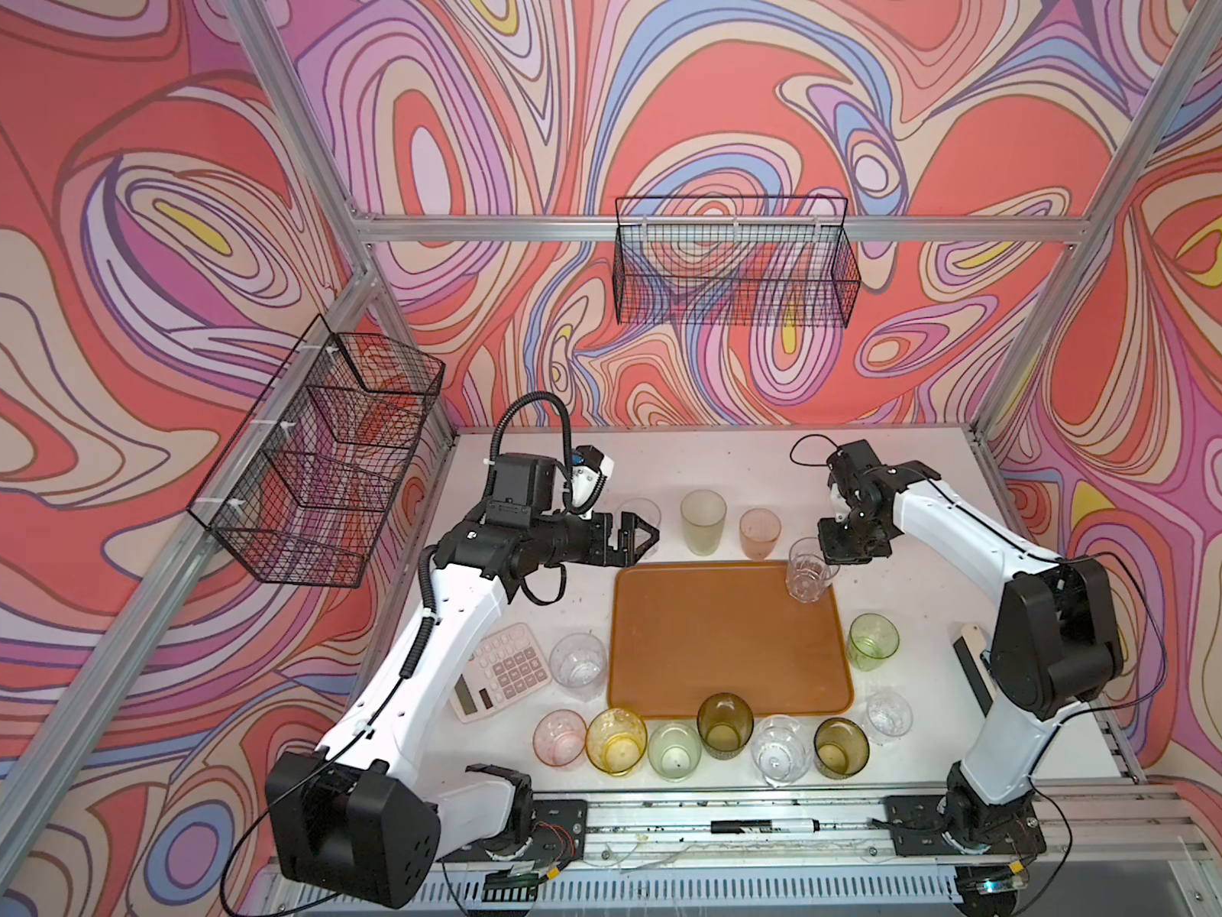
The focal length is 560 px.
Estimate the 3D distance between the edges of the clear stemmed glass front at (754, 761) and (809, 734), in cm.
10.3
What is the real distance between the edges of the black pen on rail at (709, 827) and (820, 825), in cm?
14.9
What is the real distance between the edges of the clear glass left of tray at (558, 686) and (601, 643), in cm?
9.7
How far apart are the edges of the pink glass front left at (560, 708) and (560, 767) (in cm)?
9.4
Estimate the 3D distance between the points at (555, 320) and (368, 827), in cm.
87.9
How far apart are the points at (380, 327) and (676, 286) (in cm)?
54.4
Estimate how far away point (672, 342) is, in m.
1.114
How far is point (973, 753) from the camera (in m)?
0.651
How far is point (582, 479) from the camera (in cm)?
70.1
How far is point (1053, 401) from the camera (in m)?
1.041
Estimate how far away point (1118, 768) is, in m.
0.807
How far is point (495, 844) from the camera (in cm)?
68.4
